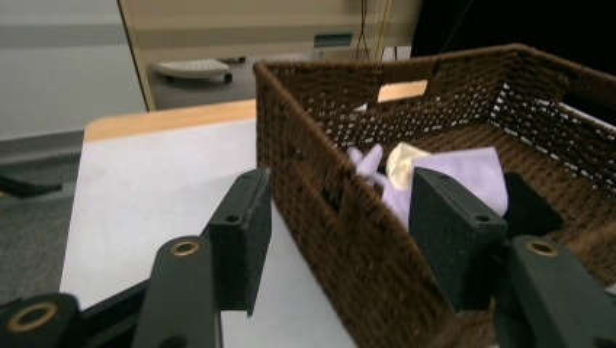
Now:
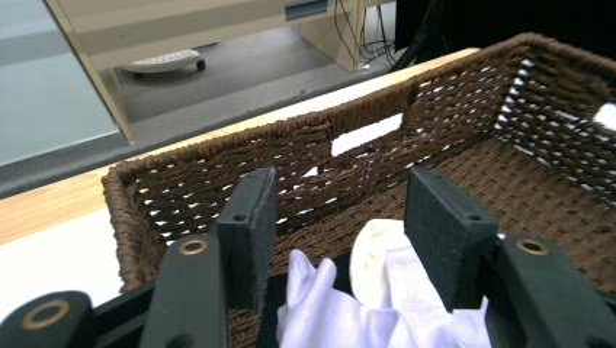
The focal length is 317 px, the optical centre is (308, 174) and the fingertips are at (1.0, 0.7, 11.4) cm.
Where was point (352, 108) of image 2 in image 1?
[397, 65]
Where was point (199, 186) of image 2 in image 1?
[297, 92]
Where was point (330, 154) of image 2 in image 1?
[377, 97]
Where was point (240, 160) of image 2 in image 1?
[324, 81]
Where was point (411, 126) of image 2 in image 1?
[432, 93]
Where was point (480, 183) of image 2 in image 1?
[477, 146]
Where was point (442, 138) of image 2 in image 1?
[452, 110]
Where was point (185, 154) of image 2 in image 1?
[298, 64]
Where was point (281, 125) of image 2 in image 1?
[354, 63]
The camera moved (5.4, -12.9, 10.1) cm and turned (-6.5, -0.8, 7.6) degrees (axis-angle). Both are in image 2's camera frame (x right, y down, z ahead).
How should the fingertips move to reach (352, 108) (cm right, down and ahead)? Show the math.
In image 1: (397, 65)
Lens distortion: small
With the camera's turn undone = (397, 65) rotated by (6.5, 0.8, -7.6) degrees = (388, 11)
Parallax in y = 11 − 108 = -97 px
Pixels from centre = 11 − 174 = -163 px
Depth = (focal length × move down − pixels from centre × move ahead) / parallax = (317 × (-12.9) − (-163) × 10.1) / (-97) = (-4089.3 − (-1646.3)) / (-97) = -2443 / (-97) = 25.2 cm
Right of the camera = (x − centre x) × depth / focal length = (352 − 308) × 25.2 / 317 = 3.5 cm
Down from the camera = (y − centre y) × depth / focal length = (108 − 174) × 25.2 / 317 = -5.2 cm
From the fingertips = (right, down, depth) − fingertips = (3.5, -5.2, 25.2) − (1.0, 0.7, 11.4) = (2.5, -5.9, 13.8) cm
Would the fingertips close on that exact spot? no
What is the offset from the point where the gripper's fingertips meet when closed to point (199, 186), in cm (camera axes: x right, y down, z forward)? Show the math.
In image 1: (297, 92)
Lens distortion: small
With the camera's turn undone = (297, 92) rotated by (6.5, 0.8, -7.6) degrees = (288, 54)
Parallax in y = 54 − 186 = -132 px
Pixels from centre = 54 − 174 = -120 px
Depth = (focal length × move down − pixels from centre × move ahead) / parallax = (317 × (-12.9) − (-120) × 10.1) / (-132) = (-4089.3 − (-1212)) / (-132) = -2877.3 / (-132) = 21.8 cm
Right of the camera = (x − centre x) × depth / focal length = (199 − 308) × 21.8 / 317 = -7.5 cm
Down from the camera = (y − centre y) × depth / focal length = (186 − 174) × 21.8 / 317 = 0.8 cm
From the fingertips = (right, down, depth) − fingertips = (-7.5, 0.8, 21.8) − (1.0, 0.7, 11.4) = (-8.5, 0.1, 10.4) cm
Would the fingertips close on that exact spot? no
